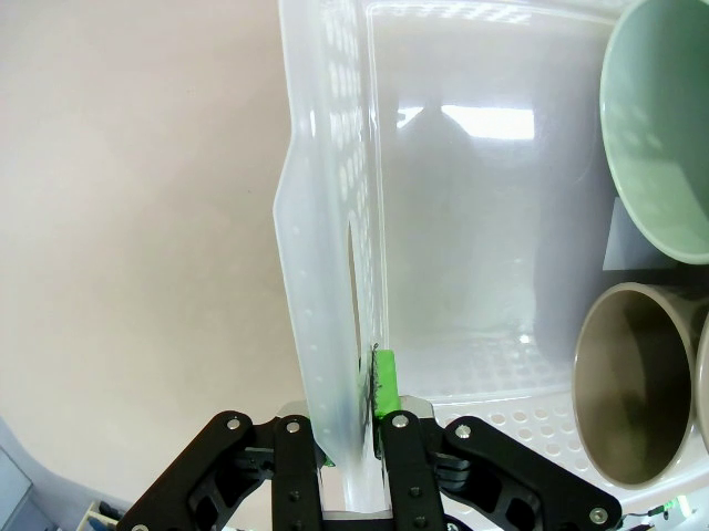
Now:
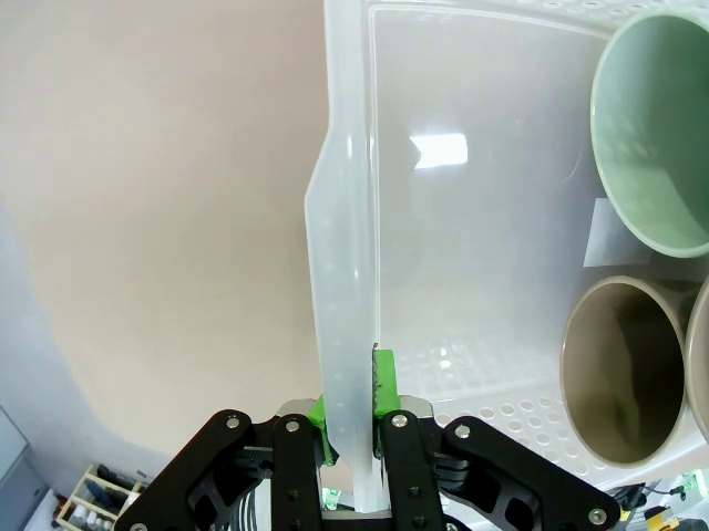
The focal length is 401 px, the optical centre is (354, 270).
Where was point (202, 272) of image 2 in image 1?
[40, 321]
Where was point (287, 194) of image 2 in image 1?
[69, 248]
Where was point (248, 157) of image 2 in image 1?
[39, 218]
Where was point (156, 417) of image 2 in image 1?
[61, 452]
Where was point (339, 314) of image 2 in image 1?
moved
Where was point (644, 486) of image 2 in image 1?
hidden
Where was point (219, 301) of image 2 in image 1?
[58, 347]
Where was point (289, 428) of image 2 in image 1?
on the gripper
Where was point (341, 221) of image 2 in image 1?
moved
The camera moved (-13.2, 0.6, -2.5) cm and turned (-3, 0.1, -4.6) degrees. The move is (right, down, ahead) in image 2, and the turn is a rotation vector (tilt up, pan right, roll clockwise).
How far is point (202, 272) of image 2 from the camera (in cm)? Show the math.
Match in image 1: (40, 321)
Lens distortion: too large to triangulate
Depth ≈ 25.6 cm
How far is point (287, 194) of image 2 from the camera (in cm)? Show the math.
Match in image 1: (69, 248)
Lens distortion: too large to triangulate
Depth ≈ 22.1 cm
